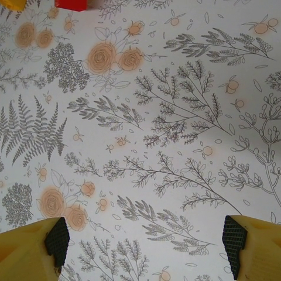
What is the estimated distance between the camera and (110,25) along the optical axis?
0.286m

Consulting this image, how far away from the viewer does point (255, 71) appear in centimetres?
21.7

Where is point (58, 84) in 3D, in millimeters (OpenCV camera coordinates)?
(-111, -76, 308)

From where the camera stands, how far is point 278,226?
77 mm

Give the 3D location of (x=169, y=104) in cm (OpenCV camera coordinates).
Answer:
(3.1, -3.9, 24.6)

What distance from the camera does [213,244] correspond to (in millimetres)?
214

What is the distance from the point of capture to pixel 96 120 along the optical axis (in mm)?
279

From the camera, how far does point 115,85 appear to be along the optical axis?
274mm

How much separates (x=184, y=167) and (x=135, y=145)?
6.0cm

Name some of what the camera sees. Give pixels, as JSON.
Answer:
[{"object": "red brick", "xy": [74, 4]}, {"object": "orange brick", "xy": [10, 3]}]

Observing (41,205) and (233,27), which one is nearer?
(233,27)

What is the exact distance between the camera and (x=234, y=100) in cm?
22.1

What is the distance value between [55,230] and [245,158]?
0.183 m

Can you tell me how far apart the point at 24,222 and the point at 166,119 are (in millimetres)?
234

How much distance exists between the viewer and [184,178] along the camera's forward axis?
23.1cm

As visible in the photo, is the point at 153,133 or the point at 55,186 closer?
the point at 153,133

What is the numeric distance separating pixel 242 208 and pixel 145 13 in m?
0.239

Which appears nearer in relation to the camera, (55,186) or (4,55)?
(55,186)
